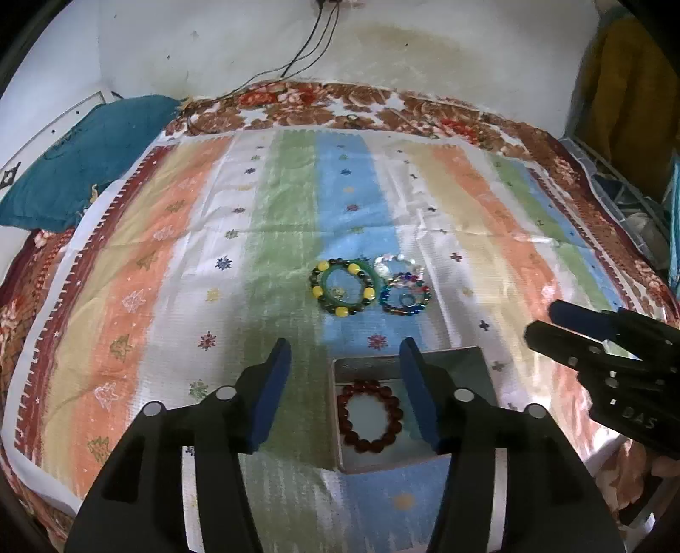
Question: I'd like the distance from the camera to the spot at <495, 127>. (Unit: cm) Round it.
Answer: 75

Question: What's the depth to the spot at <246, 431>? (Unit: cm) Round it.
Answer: 6

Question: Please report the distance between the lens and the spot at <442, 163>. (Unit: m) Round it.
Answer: 0.57

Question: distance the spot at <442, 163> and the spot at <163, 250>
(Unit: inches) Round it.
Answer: 24

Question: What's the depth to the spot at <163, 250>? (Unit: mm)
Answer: 320

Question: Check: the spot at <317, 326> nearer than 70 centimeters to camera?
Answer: Yes.

